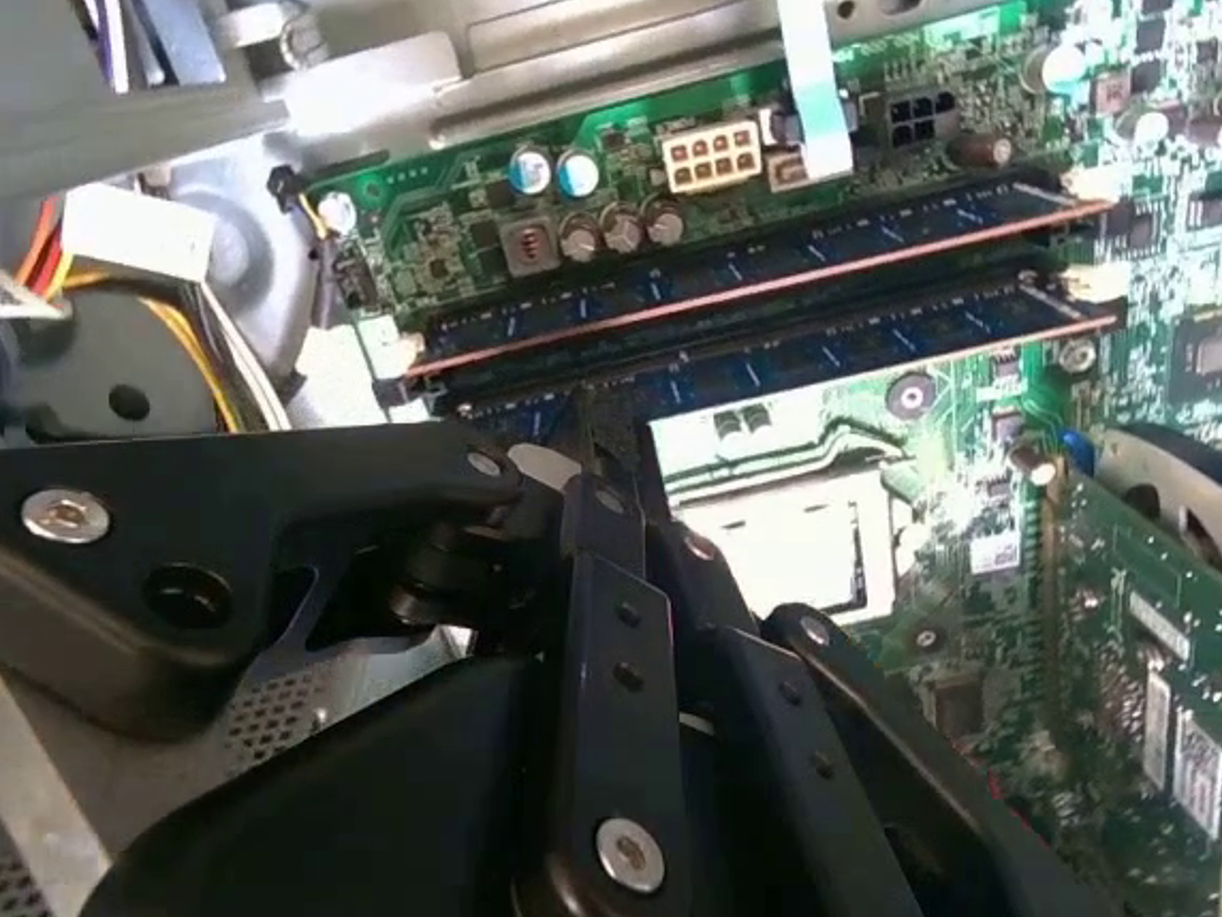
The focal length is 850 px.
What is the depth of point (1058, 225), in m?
0.171
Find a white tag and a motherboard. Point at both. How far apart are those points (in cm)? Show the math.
White tag: at (114, 227), depth ≈ 15.5 cm
Motherboard: at (879, 362), depth ≈ 16.7 cm
Difference in the image plane ≈ 14.8 cm
Depth difference = 16.7 − 15.5 = 1.2 cm
Straight-line distance = √(difference in the image plane² + depth difference²) = √(14.8² + 1.2²) = 14.8 cm
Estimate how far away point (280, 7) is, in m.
0.155
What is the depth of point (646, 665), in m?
0.084
